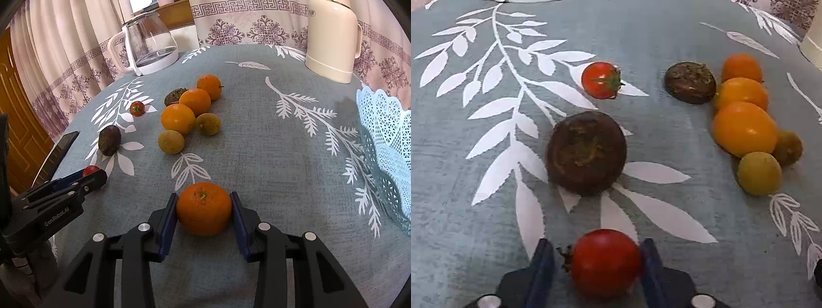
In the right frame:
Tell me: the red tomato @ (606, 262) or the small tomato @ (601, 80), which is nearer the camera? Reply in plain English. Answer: The red tomato is in front.
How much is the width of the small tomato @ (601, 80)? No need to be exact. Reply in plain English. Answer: Maybe 1 in.
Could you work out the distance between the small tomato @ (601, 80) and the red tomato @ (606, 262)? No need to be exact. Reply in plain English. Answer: I'd say 5 in.
